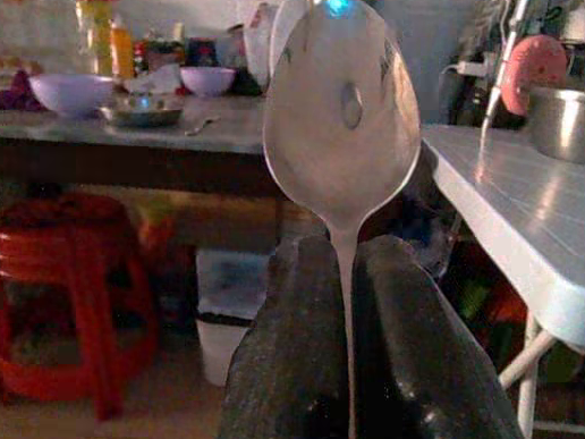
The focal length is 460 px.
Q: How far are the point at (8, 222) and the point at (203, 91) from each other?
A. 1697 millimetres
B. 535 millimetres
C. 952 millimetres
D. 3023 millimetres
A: B.
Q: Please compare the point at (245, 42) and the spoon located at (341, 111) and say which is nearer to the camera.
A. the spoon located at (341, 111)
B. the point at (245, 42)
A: A.
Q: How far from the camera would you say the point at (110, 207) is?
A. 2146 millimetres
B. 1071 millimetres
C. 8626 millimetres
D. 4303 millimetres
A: B.
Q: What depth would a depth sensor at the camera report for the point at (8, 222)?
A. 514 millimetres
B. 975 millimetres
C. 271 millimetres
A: B.
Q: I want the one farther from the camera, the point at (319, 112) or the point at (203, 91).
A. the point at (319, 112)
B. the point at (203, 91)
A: B.
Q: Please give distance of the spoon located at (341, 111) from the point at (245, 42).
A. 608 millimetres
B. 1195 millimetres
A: B.
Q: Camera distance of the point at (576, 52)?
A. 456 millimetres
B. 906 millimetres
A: B.
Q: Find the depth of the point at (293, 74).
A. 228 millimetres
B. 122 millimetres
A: B.
